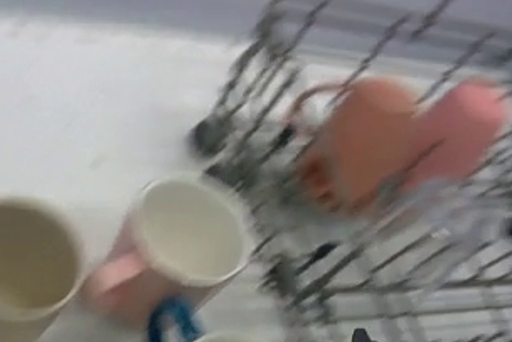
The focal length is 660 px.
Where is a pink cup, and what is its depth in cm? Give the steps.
Location: (184, 241)
Edge pixels: (133, 325), (220, 184)
Span in the image = sqrt((220 - 133)^2 + (325 - 184)^2) = 166 px
Actual span ≈ 11.6 cm
Distance = focal length * actual span / span in the image = 660 * 11.6 / 166 = 46.1 cm
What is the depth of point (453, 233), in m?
0.503
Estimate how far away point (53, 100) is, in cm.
57.4
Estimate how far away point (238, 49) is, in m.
0.701
